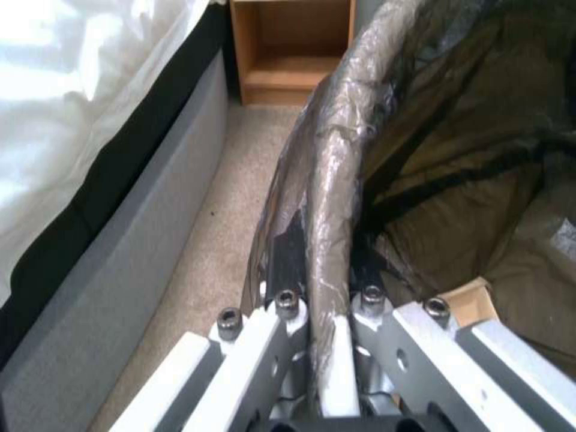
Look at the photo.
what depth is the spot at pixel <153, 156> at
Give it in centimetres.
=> Approximately 64.5 centimetres.
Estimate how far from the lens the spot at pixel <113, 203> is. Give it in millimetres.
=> About 541 millimetres from the camera.
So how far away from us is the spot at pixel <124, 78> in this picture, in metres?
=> The depth is 0.366 metres.
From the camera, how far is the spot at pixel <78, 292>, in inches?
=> Approximately 18.1 inches.
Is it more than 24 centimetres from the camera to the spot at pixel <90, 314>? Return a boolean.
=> True
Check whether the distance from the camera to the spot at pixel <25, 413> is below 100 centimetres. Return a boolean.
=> True
